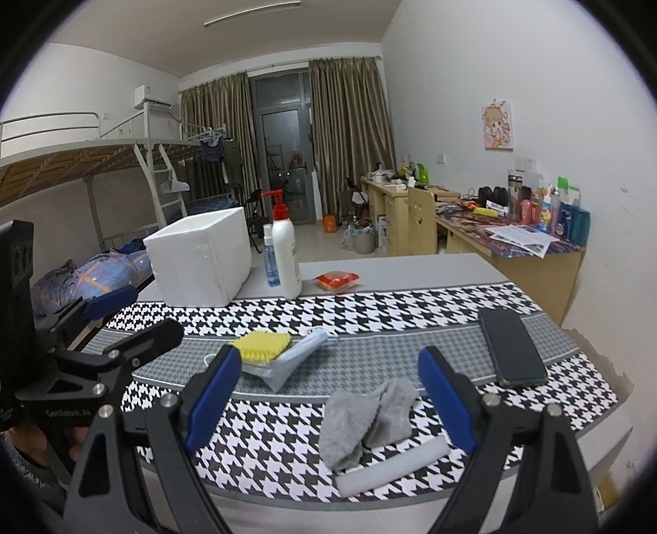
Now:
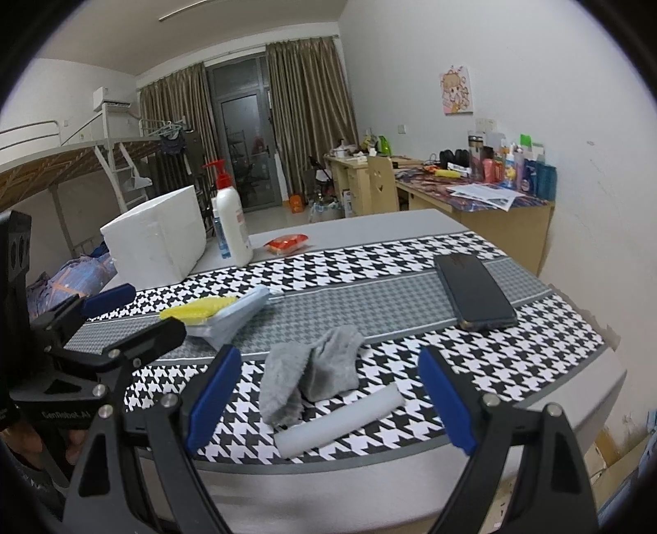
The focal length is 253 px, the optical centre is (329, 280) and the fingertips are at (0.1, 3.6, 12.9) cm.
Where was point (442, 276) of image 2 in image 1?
[485, 331]
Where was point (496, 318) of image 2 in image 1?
[530, 378]
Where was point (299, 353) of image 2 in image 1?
[366, 408]
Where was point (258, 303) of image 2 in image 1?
[316, 346]
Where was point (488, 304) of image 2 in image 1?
[524, 362]
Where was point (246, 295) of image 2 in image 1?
[307, 338]
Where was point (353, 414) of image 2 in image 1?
[406, 461]
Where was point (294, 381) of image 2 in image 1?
[362, 434]
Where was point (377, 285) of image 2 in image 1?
[426, 336]
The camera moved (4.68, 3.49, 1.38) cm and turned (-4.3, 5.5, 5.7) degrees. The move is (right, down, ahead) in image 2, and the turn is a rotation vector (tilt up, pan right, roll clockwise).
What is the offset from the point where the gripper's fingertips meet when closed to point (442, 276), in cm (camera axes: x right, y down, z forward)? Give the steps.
Match in image 1: (485, 331)
Lens distortion: too large to triangulate
Depth by eye ≈ 32.1 cm
Right of the camera ≈ 15.4 cm
Down from the camera ≈ -0.5 cm
Offset = (right, down, depth) − fingertips = (15.4, -0.5, 32.1) − (0.1, 3.6, 12.9) = (15.3, -4.1, 19.2) cm
Between the fingers? no
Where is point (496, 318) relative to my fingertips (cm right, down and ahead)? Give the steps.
Match in image 1: (530, 378)
Lens distortion: too large to triangulate
Depth by eye ≈ 22.8 cm
Right of the camera ≈ 18.2 cm
Down from the camera ≈ 4.2 cm
Offset = (right, down, depth) − fingertips = (18.2, 4.2, 22.8) − (0.1, 3.6, 12.9) = (18.1, 0.6, 9.9) cm
Between the fingers? no
